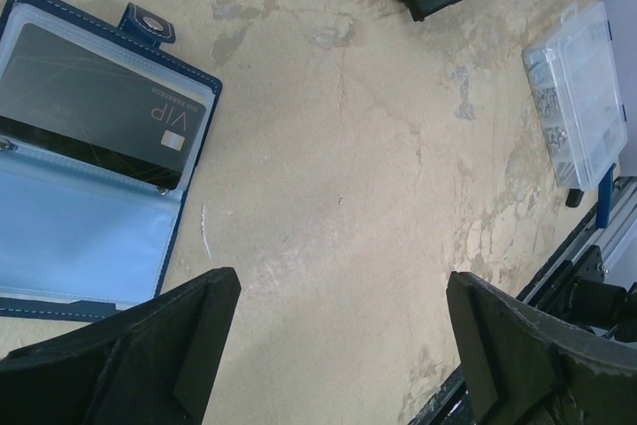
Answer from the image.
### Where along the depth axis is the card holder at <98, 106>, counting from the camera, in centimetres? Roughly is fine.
I'd estimate 19 centimetres.

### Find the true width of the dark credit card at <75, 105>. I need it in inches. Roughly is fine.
I'd put it at 2 inches.

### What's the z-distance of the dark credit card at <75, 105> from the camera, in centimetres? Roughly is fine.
19 centimetres or so.

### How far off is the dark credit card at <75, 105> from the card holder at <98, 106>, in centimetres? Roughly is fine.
Looks like 1 centimetre.

